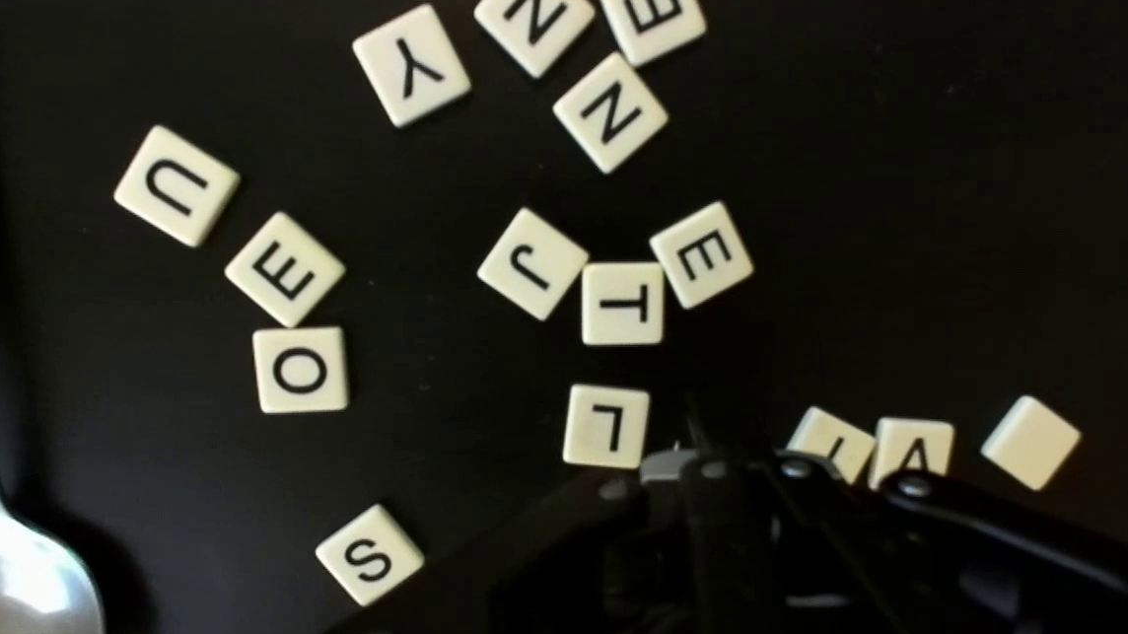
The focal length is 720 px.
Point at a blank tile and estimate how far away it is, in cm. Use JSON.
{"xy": [1031, 442], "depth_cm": 18.5}
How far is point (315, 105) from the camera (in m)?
0.153
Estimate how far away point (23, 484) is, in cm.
16.3
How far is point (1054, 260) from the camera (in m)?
0.177
